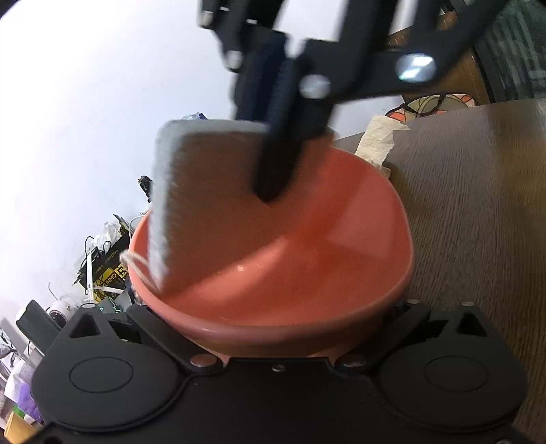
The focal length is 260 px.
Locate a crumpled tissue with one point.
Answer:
[378, 143]

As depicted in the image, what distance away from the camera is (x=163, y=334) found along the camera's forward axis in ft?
0.245

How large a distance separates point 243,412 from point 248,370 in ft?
0.049

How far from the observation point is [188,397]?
0.162ft

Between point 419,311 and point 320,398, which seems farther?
point 419,311

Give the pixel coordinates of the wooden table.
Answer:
[477, 222]

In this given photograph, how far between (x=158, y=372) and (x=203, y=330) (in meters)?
0.022

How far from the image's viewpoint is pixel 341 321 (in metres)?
0.074

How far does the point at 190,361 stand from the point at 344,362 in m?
0.044

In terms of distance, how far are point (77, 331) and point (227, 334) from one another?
2.35 inches

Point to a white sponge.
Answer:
[190, 205]

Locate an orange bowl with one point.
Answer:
(307, 266)

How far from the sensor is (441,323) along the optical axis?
7.6cm

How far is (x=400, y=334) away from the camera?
7.2 cm

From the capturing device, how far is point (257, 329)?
0.239ft

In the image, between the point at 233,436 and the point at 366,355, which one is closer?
the point at 233,436

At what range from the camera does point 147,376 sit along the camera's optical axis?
0.053m

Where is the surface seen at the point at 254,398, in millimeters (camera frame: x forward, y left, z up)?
(51, 6, -41)

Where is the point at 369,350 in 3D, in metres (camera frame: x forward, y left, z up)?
(0.066, -0.026, -0.037)

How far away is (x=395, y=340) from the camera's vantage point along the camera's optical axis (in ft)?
0.227
